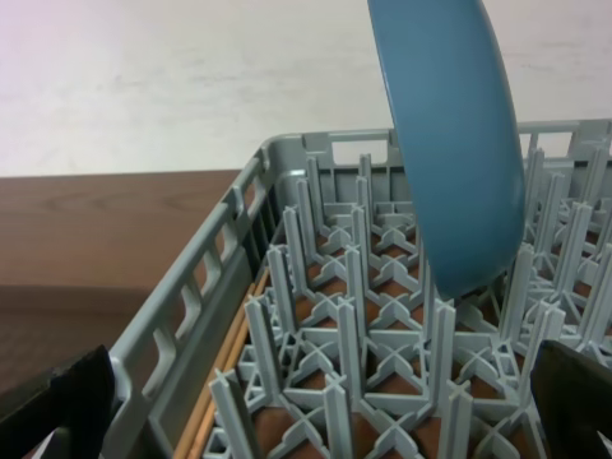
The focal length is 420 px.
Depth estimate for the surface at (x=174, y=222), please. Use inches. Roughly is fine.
Maybe 21 inches.
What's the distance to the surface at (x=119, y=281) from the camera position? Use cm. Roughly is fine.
It's 43 centimetres away.
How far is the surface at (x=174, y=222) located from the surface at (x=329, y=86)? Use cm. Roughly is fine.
About 28 centimetres.
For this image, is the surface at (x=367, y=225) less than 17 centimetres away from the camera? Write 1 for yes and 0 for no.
0
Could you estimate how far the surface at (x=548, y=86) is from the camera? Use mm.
That's 515 millimetres.
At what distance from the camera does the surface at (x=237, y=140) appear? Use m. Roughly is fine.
Roughly 0.64 metres from the viewpoint.
